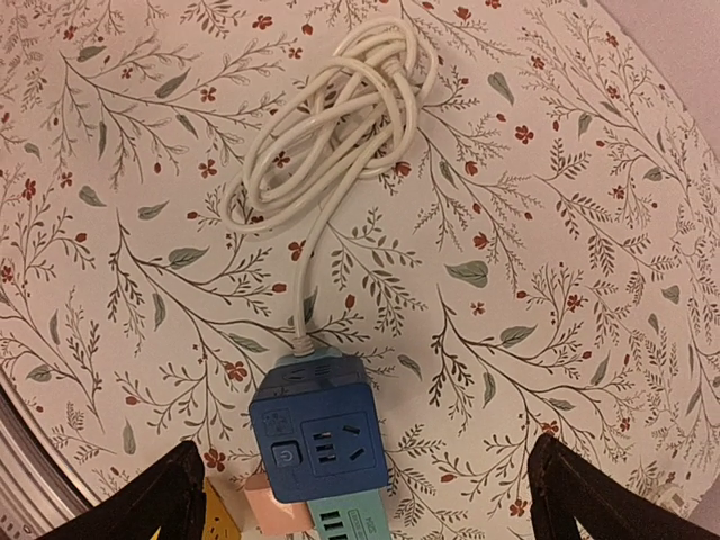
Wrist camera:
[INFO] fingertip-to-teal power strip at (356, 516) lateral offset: 5 mm left
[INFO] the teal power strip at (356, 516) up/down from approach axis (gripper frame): 161 mm down
